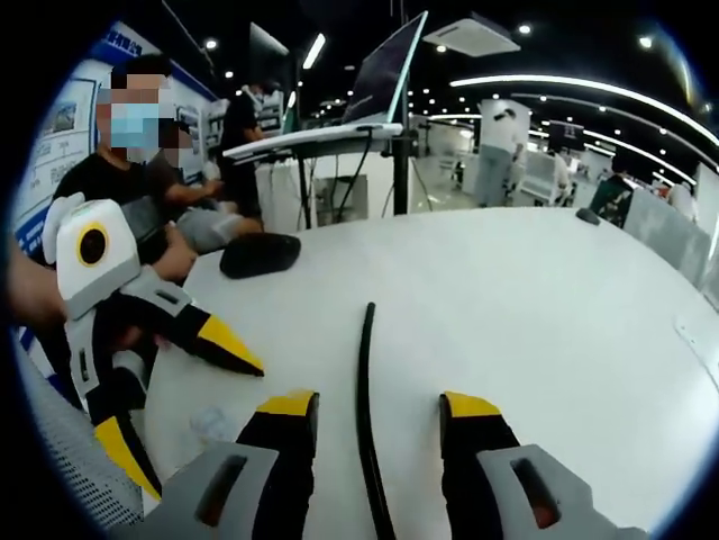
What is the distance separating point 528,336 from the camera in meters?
0.156

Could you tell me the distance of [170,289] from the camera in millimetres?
132

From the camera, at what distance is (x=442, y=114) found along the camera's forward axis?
172.06 inches

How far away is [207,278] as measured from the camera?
0.239m

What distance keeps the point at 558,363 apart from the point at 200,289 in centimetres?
34.9

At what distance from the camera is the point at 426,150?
485.4 centimetres

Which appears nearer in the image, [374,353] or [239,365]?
[239,365]

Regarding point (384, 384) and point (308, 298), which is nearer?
point (384, 384)

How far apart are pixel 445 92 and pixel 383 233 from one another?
591.0cm

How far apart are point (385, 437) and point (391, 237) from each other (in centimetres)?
25.4

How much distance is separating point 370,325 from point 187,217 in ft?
4.075

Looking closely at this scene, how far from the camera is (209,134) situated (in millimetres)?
2881

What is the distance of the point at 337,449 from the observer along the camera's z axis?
9.8 cm

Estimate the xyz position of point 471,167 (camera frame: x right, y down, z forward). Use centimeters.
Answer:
(176.3, -192.3, 349.3)

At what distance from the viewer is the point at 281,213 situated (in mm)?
1532

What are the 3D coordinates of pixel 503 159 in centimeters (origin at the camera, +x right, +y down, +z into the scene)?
(190.7, -169.1, 265.3)

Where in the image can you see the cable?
(365, 384)

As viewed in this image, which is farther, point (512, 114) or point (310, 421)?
point (512, 114)
